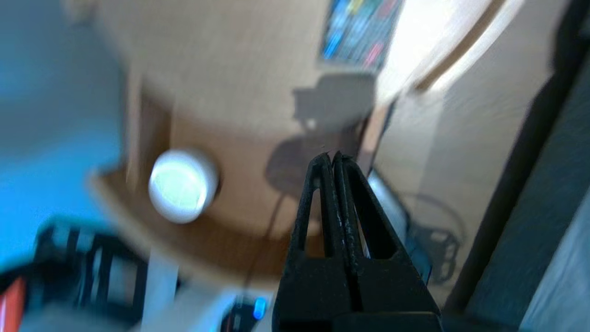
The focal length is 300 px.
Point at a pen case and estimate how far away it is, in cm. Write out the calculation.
Position in the image: (357, 32)
Opposite edges: (326, 25), (390, 40)
Span in the image = sqrt((390 - 326)^2 + (40 - 25)^2) = 66 px
Physical span: about 5.0 cm
Distance = focal length * physical span / span in the image = 300 * 5.0 / 66 = 22.7 cm
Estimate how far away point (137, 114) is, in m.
0.335
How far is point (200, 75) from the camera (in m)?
0.258
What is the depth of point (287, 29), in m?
0.234
